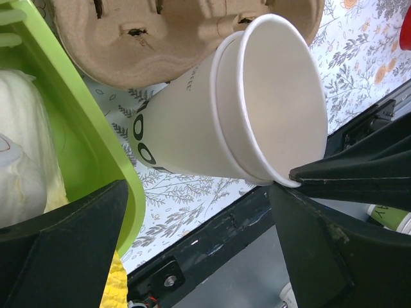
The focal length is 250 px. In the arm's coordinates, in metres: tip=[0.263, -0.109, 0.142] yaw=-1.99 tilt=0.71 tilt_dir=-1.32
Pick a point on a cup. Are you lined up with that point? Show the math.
Cup: pixel (212, 122)
Spot straight below the gripper: (171, 164)
Offset right in the picture ~ -0.001 m
Offset up in the picture ~ 0.044 m
Picture right, in the arm's axes = (cos(yaw), sin(yaw)) = (cos(-1.99), sin(-1.99)) = (-0.407, -0.913)
Picture up, in the arm's axes = (-sin(yaw), cos(yaw)) = (0.913, -0.407)
Move = offset right * picture right + offset up * picture up = -0.001 * (-0.407, -0.913) + 0.044 * (0.913, -0.407) = (0.041, -0.017) m
New position = tip + move = (0.263, -0.109) + (0.041, -0.017) = (0.304, -0.126) m
Distance to move = sqrt(0.041**2 + (-0.017)**2) = 0.044 m
Lined up (within 0.02 m)? 0.044 >= 0.02, so no
